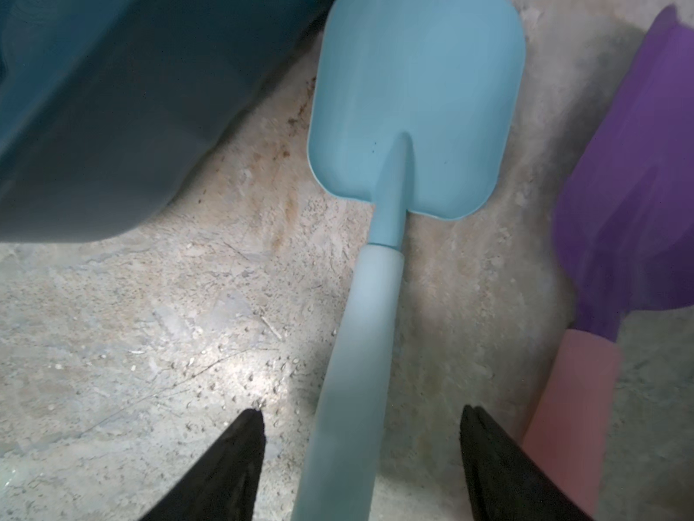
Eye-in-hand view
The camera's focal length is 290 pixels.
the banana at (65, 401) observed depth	No banana in view
pixel of the light blue shovel	(414, 107)
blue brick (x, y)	Not in view
the point at (273, 182) depth	119 millimeters
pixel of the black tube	No black tube visible
